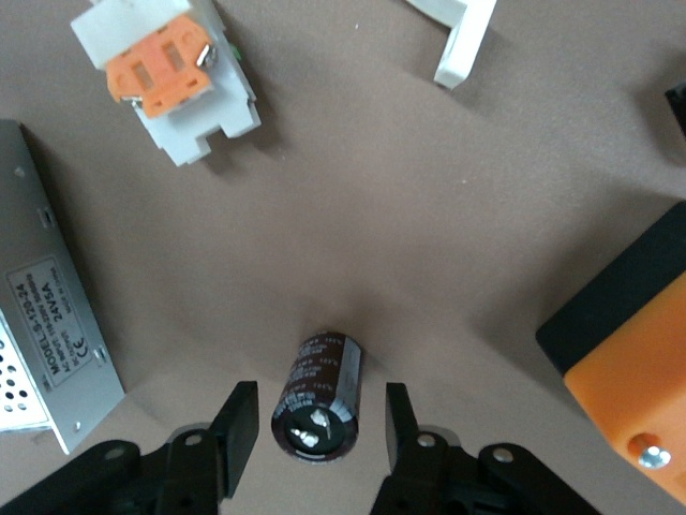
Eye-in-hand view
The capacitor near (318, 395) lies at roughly 13.7 centimetres from the camera.
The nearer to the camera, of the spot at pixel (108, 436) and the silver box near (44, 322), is the silver box near (44, 322).
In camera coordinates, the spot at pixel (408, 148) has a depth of 15.4 centimetres.
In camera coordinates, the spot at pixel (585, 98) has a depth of 14.4 centimetres.
